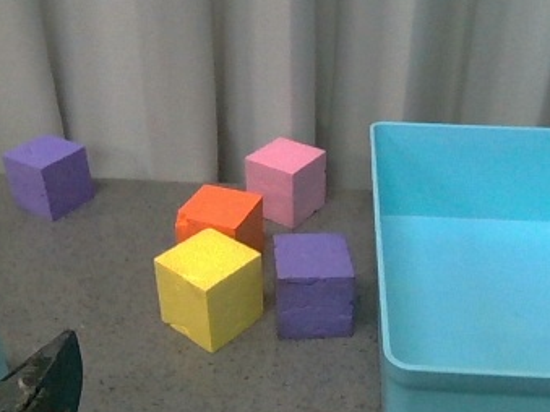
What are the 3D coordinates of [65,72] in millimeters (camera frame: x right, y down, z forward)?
(-228, -146, 705)

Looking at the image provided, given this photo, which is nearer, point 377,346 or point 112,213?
point 377,346

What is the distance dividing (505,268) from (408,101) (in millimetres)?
207

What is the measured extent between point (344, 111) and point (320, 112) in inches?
1.08

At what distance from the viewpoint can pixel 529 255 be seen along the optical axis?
0.598m

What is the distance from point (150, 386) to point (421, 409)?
0.202 m

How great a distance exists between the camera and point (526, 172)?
63.0 cm

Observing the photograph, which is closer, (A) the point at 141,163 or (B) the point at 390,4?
(B) the point at 390,4

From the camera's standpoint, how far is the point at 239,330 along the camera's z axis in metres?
0.508

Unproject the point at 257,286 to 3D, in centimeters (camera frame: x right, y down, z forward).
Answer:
(-1.4, 6.3, 50.4)

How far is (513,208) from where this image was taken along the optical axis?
648mm

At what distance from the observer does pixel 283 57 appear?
65.5 centimetres

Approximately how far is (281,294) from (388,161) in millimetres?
221

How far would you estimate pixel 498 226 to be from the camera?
0.645 meters

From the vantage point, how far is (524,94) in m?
0.660

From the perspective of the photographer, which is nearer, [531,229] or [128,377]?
[128,377]

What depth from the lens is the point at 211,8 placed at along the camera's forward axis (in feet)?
2.172

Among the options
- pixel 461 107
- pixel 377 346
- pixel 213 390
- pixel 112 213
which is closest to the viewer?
pixel 213 390

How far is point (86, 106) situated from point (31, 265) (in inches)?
8.14

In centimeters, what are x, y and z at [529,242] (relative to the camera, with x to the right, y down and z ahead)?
(24.5, 3.5, 61.8)

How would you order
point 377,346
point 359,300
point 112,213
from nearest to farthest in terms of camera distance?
point 377,346, point 359,300, point 112,213

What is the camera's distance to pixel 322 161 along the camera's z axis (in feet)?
2.172

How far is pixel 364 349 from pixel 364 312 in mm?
45
